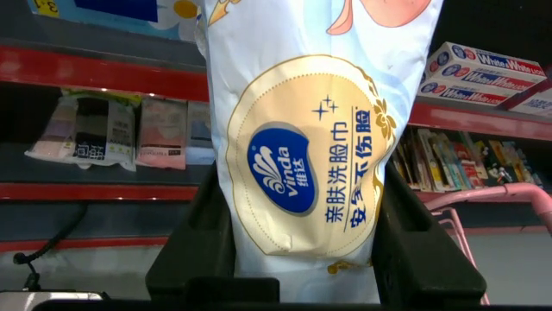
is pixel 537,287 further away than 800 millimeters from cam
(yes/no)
yes

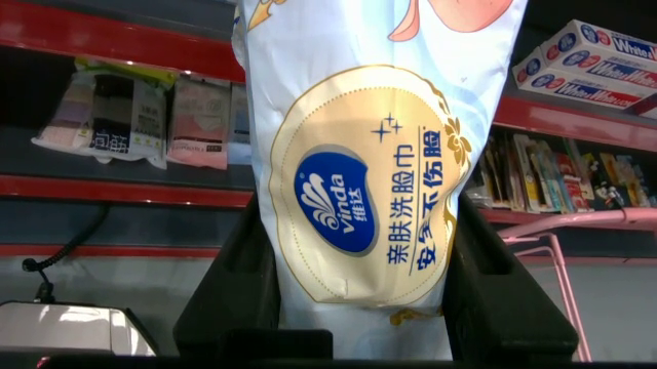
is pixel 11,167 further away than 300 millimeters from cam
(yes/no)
yes

